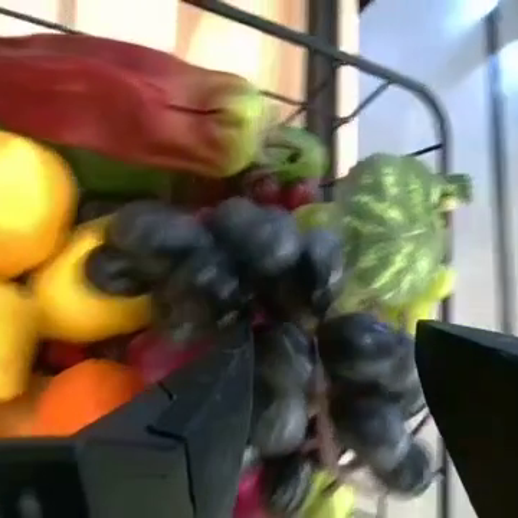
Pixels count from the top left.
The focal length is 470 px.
**Question:** Along the gripper's pointing direction, would the pepper at (94, 94) lie beyond a 10 cm advance?
**Answer:** no

**Question:** With respect to the gripper, is the pepper at (94, 94) located on the left or on the right?
**Answer:** From what I can see, left.

**Question:** What's the gripper-frame vertical offset between the gripper's line and the pepper at (94, 94)?
**Answer:** Just 5.3 cm up.

